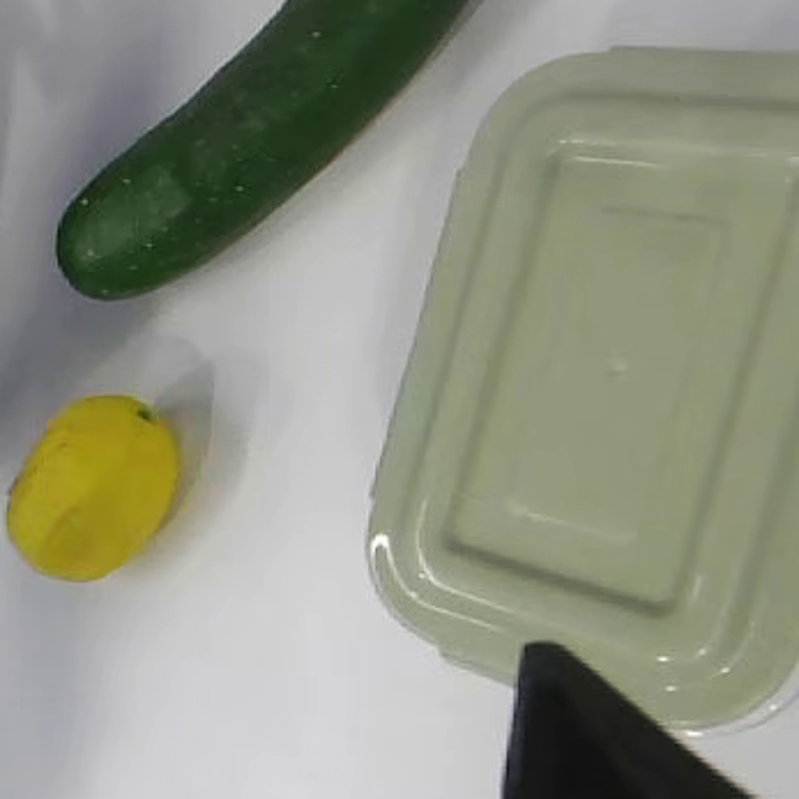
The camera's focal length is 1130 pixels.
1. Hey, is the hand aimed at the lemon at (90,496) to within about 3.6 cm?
no
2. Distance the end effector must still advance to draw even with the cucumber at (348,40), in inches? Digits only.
9.6
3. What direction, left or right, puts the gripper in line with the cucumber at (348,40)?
right
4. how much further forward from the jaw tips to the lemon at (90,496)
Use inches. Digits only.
8.9
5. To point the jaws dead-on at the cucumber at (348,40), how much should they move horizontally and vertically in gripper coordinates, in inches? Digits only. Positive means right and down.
[1.5, -2.2]
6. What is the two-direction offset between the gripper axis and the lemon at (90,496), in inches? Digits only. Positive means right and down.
[-1.5, 3.0]
